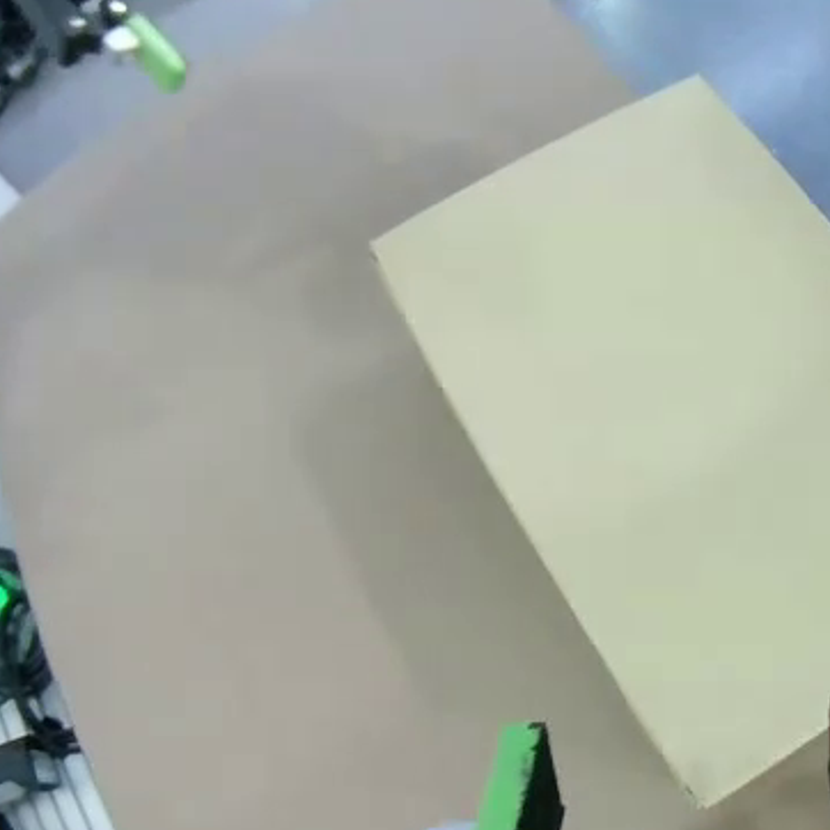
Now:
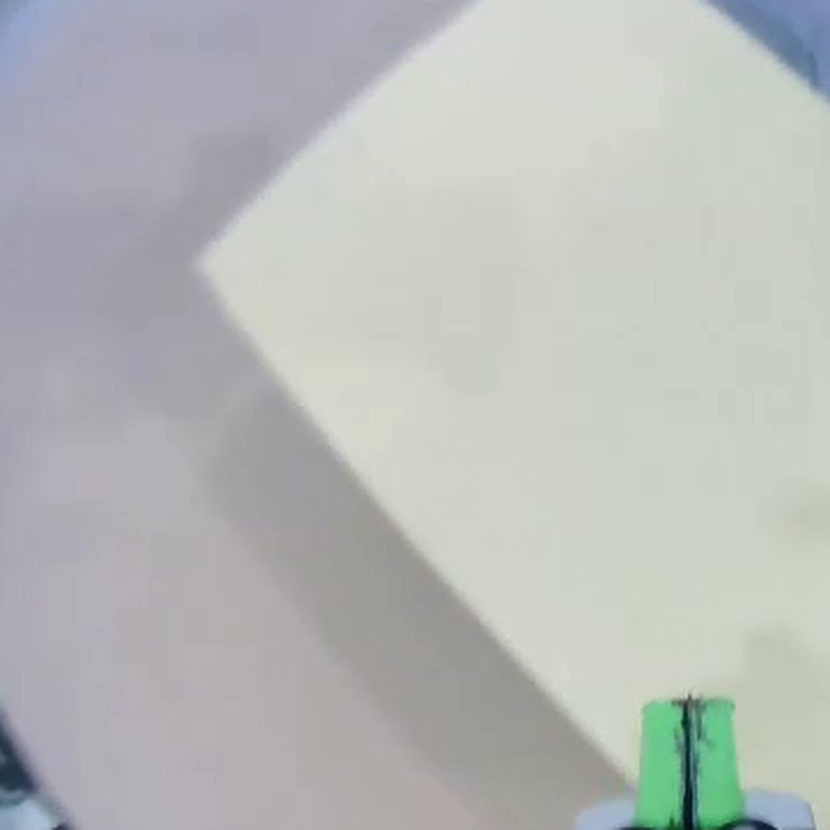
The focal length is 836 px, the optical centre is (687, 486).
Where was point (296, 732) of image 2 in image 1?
[324, 666]
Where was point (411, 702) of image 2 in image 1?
[442, 652]
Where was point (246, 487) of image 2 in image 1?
[337, 451]
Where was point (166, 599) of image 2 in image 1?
[229, 532]
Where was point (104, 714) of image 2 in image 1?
[129, 625]
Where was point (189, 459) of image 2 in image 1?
[287, 419]
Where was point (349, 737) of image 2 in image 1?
[374, 676]
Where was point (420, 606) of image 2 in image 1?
[472, 572]
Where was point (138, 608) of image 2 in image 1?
[198, 536]
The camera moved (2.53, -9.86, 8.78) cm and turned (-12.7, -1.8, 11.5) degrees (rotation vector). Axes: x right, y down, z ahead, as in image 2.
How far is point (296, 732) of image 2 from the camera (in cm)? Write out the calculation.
Match in image 1: (324, 666)
Lens distortion: too large to triangulate
Depth by eye ≈ 44.4 cm
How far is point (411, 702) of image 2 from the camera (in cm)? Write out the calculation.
Match in image 1: (442, 652)
Lens distortion: too large to triangulate
Depth by eye ≈ 42.3 cm
